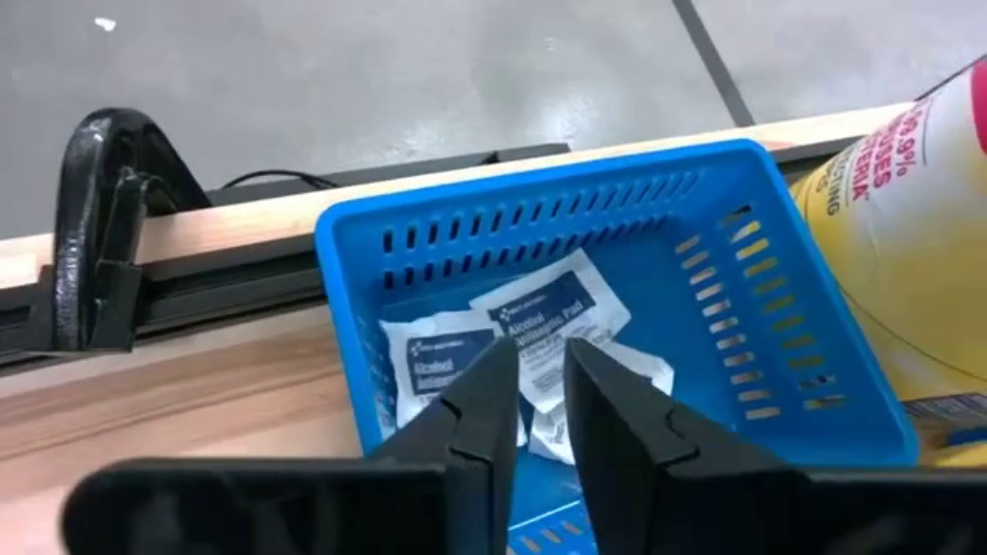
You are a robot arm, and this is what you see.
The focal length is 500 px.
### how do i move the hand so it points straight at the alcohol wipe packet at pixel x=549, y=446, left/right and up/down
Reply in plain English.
0.3 inches to the right and 2.2 inches down to line up with the alcohol wipe packet at pixel x=549, y=446.

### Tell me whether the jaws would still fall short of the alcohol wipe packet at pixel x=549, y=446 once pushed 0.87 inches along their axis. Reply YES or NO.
YES

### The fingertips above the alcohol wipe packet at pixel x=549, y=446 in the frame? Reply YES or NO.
YES.

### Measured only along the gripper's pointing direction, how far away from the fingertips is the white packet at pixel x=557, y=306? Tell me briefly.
Still 3.1 inches.

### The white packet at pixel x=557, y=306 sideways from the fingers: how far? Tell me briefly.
Approximately 0.5 inches to the right.

